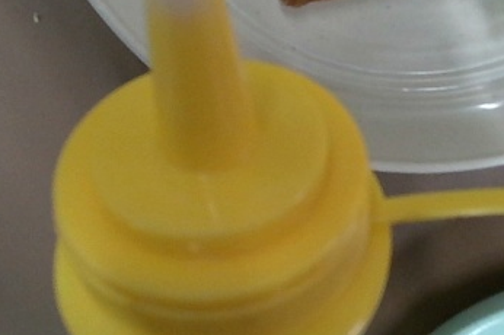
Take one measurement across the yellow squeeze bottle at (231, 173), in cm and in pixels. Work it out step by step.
Physical size ≈ 6.1 cm
Opposite edges: (57, 295), (335, 101)
Apparent size = √((335 − 57)² + (295 − 101)²) = 339 px
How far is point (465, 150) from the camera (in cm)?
16.1
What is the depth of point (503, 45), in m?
0.163
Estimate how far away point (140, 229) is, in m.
0.082
